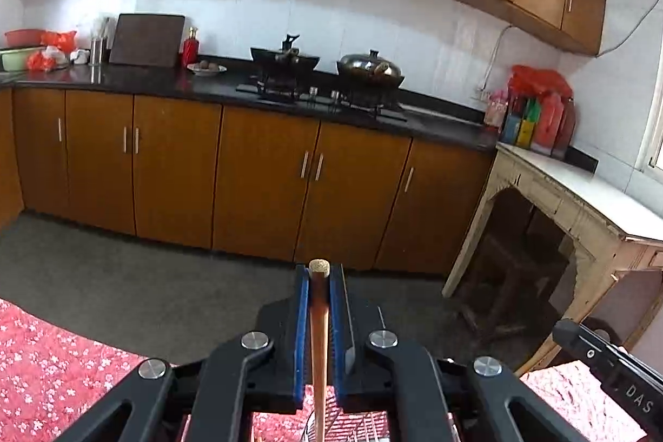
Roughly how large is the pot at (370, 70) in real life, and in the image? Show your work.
Physical size: about 28.6 cm
Opposite edges: (337, 61), (400, 73)
Size in the image = sqrt((400 - 337)^2 + (73 - 61)^2) = 64 px
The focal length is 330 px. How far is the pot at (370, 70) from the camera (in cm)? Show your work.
Depth = focal length * physical size / size in the image = 330 * 28.6 / 64 = 147.5 cm
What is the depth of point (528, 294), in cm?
123.4
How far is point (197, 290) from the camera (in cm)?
127.2
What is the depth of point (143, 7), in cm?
147.4
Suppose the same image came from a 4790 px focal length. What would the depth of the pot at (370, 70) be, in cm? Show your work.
Depth = focal length * physical size / size in the image = 4790 * 28.6 / 64 = 2140.5 cm
